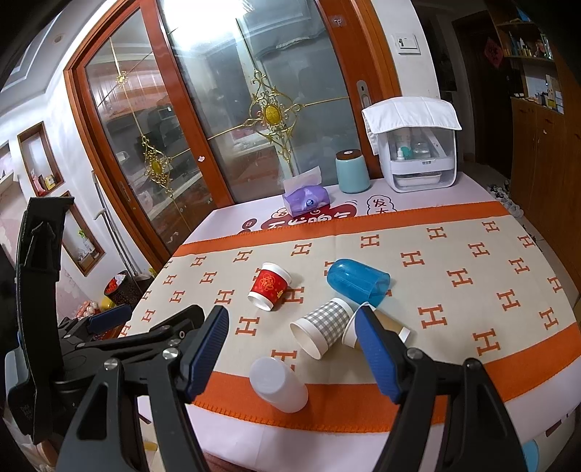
Which has the lower depth value, the surface at [128, 192] or the surface at [315, 158]? The surface at [315, 158]
Please report the distance between the lens and the surface at [208, 366]. 85mm
Tell me how far into the scene the surface at [108, 322] sits, measured from the camera. 148mm
Determine whether the surface at [470, 180] or the surface at [344, 374] is closer to the camera. The surface at [344, 374]
